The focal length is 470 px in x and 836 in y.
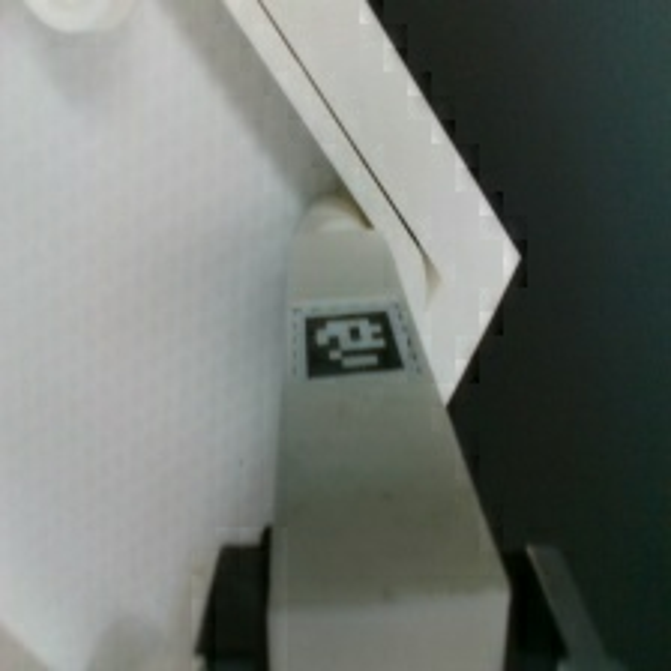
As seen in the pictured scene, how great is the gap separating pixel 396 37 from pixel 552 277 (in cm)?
8.7

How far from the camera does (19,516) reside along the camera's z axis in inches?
7.50

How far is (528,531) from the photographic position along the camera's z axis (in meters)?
0.222

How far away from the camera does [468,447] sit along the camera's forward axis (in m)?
0.211

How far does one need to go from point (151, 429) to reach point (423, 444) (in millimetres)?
144

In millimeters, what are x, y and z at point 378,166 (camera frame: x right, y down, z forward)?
(13, -30, 155)

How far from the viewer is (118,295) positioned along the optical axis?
0.180m

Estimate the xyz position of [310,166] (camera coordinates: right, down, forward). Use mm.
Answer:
(-12, -35, 180)

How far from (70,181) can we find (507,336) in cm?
17.5

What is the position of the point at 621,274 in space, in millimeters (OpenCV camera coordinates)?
(120, -14, 203)

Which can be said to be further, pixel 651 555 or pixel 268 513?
pixel 651 555

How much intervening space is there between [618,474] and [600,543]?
0.070ft

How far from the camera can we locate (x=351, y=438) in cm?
8.1

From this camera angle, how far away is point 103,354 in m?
0.184

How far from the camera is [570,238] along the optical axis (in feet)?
0.648

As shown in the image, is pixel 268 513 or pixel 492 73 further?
pixel 268 513

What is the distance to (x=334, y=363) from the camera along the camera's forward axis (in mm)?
95

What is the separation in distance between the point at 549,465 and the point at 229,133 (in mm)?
162

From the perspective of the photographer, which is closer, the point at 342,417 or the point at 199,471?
the point at 342,417

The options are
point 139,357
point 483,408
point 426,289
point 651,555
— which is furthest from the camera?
point 651,555

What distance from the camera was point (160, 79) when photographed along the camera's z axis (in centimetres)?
16.8

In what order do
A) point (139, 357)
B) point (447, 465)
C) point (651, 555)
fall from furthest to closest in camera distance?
point (651, 555) → point (139, 357) → point (447, 465)

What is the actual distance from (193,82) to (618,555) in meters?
0.227
